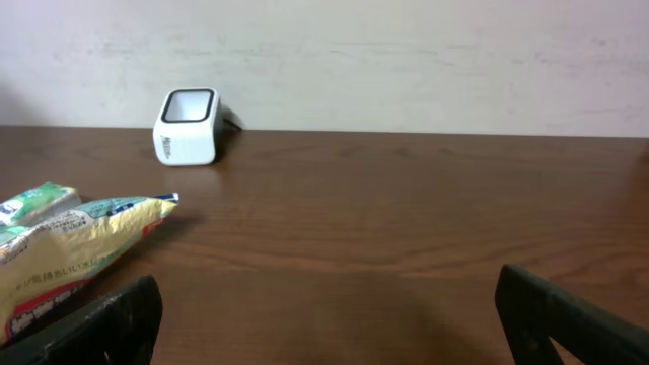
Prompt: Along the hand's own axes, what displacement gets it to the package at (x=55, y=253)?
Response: The fingertips will meet the package at (x=55, y=253) after a gripper-frame move of 8.0 inches left, 3.2 inches down and 5.1 inches forward.

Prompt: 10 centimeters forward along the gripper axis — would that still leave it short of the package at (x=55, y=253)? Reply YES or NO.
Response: YES

